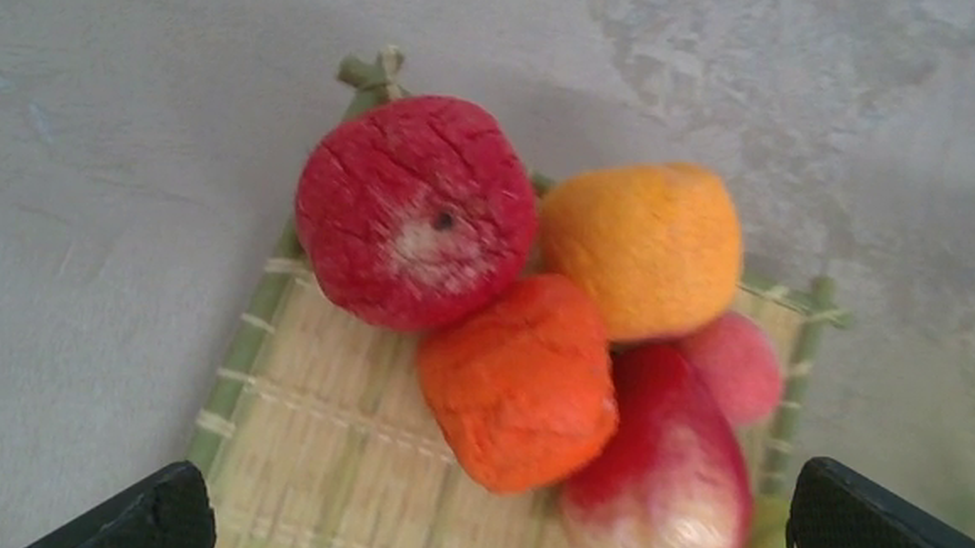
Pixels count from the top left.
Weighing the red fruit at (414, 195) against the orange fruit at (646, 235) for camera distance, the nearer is the red fruit.
